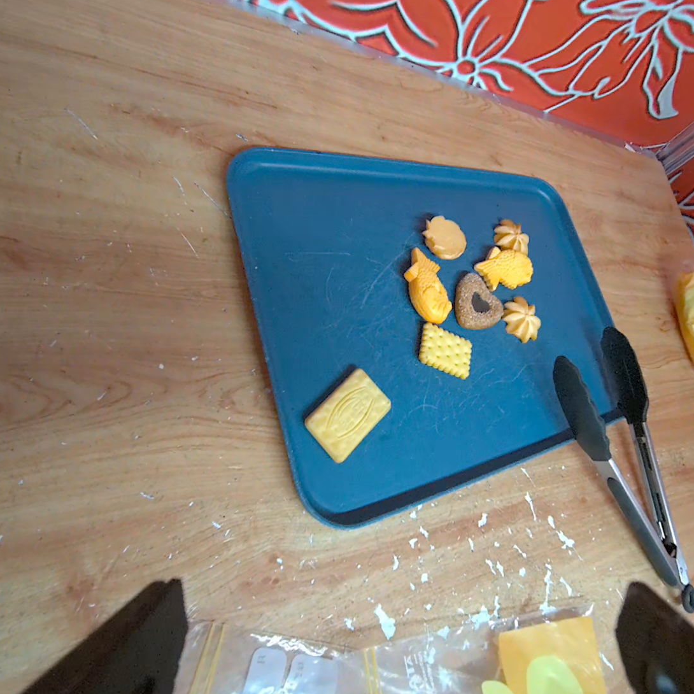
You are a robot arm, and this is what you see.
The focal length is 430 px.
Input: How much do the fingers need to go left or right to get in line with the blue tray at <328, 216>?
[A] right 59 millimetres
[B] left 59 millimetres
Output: [B] left 59 millimetres
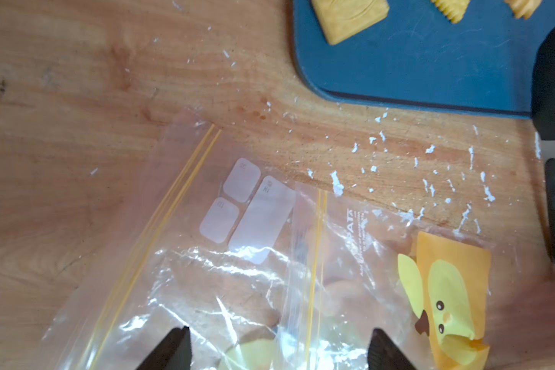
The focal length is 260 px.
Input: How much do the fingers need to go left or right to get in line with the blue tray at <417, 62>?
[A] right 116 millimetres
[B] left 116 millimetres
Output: [A] right 116 millimetres
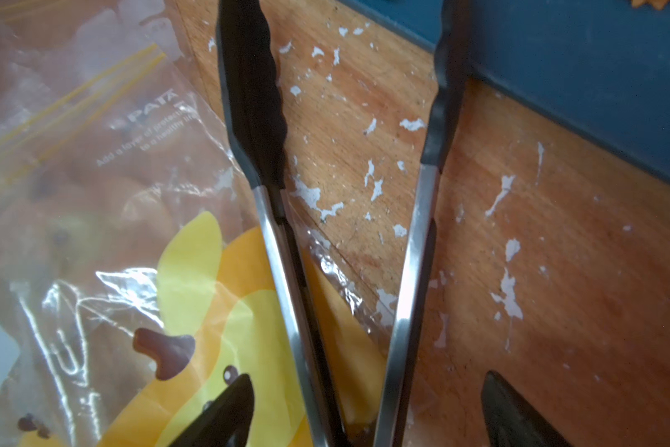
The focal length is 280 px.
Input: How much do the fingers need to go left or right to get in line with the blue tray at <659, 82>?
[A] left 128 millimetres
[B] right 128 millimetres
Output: [B] right 128 millimetres
